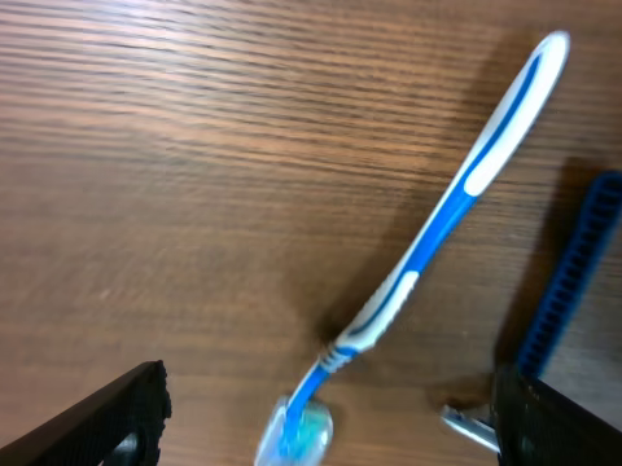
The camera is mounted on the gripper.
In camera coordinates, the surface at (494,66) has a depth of 0.124 meters.
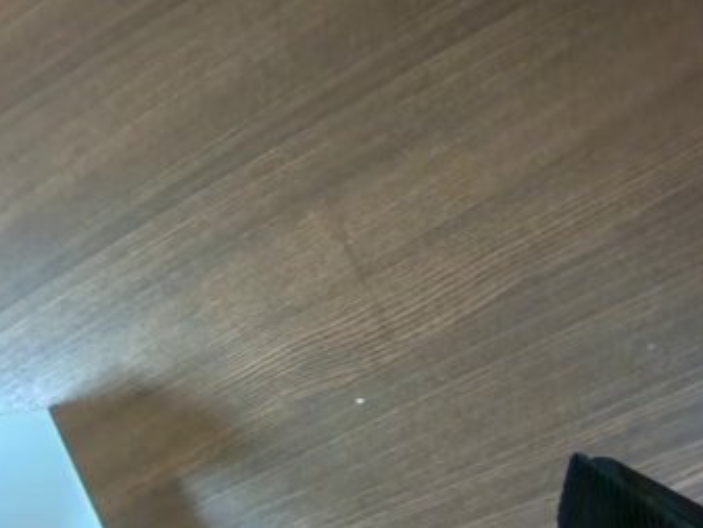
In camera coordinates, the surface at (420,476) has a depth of 0.386 meters.
